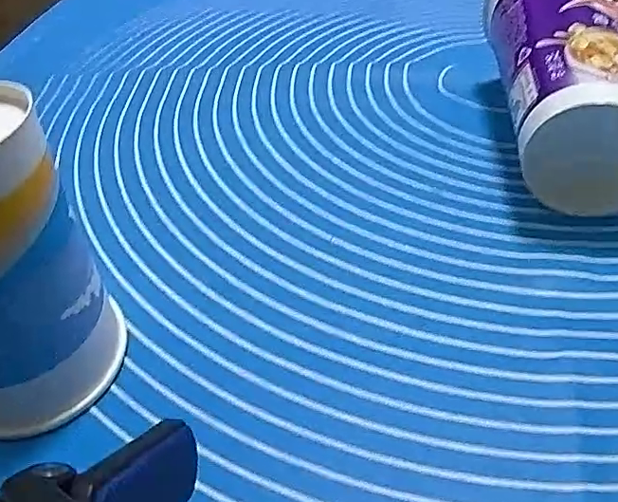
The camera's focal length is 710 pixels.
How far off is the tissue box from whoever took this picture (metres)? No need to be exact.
Can't see any tissue box.
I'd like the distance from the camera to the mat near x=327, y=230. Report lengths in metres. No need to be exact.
0.26
